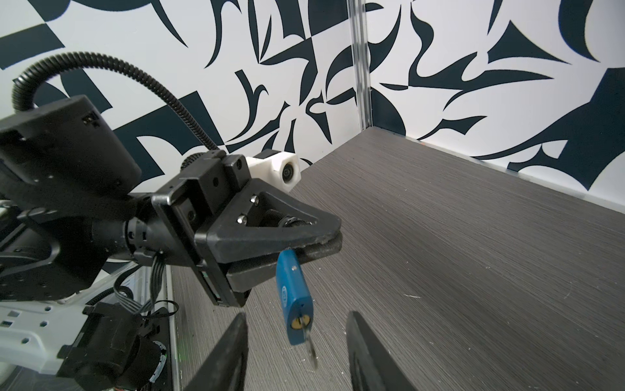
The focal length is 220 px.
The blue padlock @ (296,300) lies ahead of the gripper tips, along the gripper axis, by 12 mm.
